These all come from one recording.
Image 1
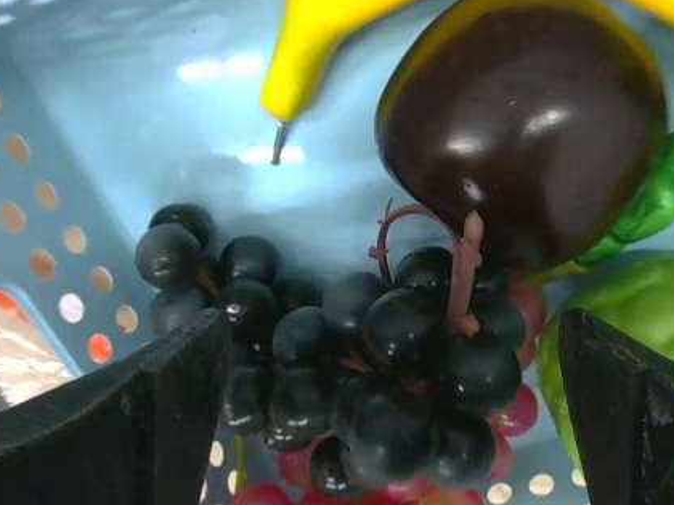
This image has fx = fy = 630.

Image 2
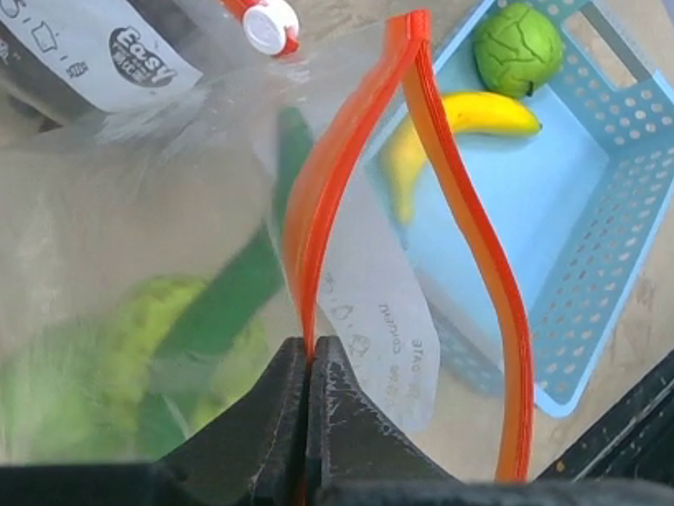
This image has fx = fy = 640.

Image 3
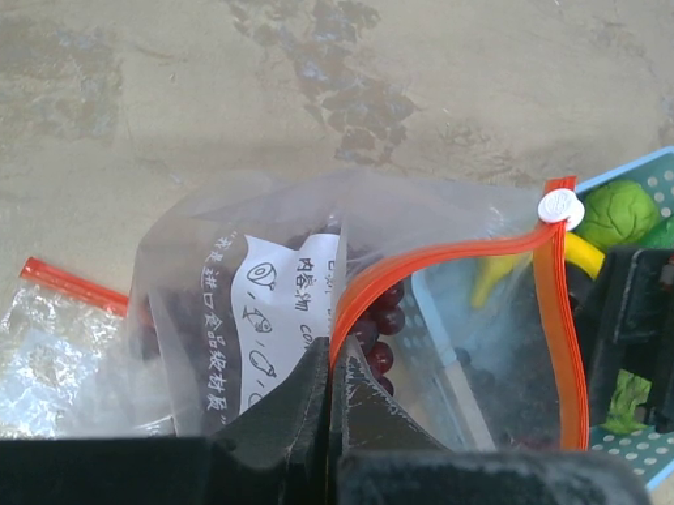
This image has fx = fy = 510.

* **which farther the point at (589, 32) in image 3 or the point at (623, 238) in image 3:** point at (589, 32) in image 3
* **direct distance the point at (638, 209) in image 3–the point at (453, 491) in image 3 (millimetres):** 445
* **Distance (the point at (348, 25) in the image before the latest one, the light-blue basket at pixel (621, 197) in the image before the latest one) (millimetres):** 267
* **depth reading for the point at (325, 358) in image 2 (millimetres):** 124
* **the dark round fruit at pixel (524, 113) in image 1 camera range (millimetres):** 121
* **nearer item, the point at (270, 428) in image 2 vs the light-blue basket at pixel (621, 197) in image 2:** point at (270, 428) in image 2
